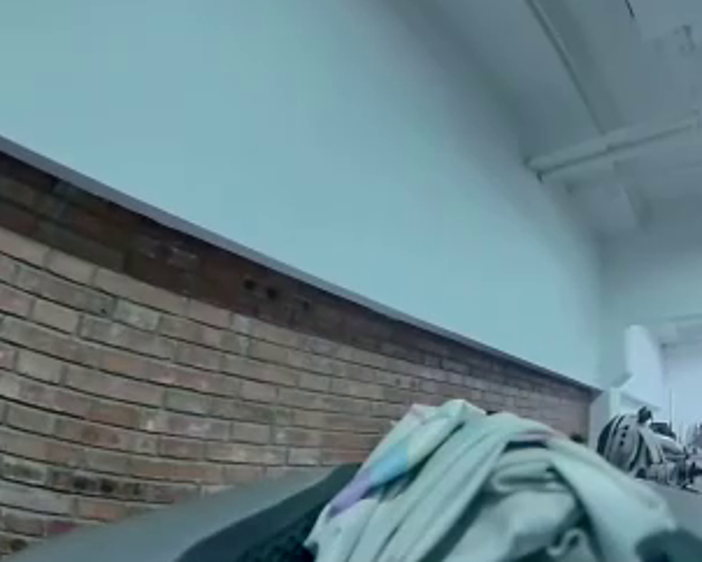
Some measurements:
Estimate the depth separation of the spot at pixel [586, 307] relative to the spot at pixel [312, 319]. (Unit: centimetres) A rough figure will do. Use a full sentence.
In this image, the spot at pixel [586, 307] is behind the spot at pixel [312, 319] by roughly 140 cm.

Estimate the depth separation of the spot at pixel [591, 412] relative to the spot at pixel [122, 340]. (Unit: centimetres) A rough figure will do. Use a full sentence.
In this image, the spot at pixel [591, 412] is behind the spot at pixel [122, 340] by roughly 188 cm.

distance from the spot at pixel [591, 412] to the spot at pixel [254, 77] in centimetres? A rough figure will do. Use a full sentence.
Between the spot at pixel [591, 412] and the spot at pixel [254, 77], the distance is 361 cm.

What's the camera depth reading for the spot at pixel [254, 77] in centimetres? A rough figure will do. Use a full sentence.
In this image, the depth of the spot at pixel [254, 77] is roughly 99 cm.

